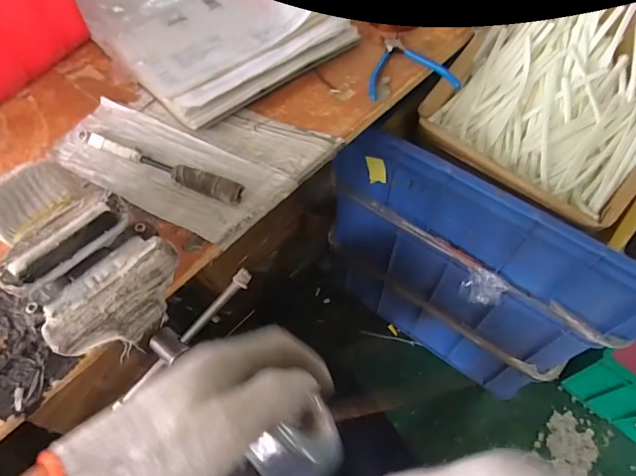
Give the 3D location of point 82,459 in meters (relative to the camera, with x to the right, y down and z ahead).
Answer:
(-0.111, 0.105, 0.205)

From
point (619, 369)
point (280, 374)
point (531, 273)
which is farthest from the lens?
point (619, 369)

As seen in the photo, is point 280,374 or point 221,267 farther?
point 221,267

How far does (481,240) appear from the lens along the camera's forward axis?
2.407 feet

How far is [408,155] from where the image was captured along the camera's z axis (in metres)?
0.702

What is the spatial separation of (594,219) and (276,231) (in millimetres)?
701

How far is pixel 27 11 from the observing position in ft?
1.901

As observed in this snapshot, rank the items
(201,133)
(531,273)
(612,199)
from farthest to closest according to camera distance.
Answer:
1. (531,273)
2. (612,199)
3. (201,133)

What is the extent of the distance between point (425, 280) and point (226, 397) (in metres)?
0.778

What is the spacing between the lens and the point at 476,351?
1035 millimetres

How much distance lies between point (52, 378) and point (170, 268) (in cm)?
18.2

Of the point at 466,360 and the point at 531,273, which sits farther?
the point at 466,360

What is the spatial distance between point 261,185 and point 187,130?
0.427 ft

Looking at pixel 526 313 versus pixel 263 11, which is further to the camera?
pixel 526 313

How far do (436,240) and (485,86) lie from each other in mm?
273

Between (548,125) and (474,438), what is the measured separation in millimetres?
772

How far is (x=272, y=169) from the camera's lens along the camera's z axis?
1.764 feet

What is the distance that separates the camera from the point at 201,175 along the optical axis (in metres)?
0.501

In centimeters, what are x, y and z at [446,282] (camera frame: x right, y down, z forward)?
(26.6, 9.3, 90.1)

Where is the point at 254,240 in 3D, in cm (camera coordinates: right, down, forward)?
(-15.4, 0.7, 105.3)

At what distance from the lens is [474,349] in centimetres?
103.8

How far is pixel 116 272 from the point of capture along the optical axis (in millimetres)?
326

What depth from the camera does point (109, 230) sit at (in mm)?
365
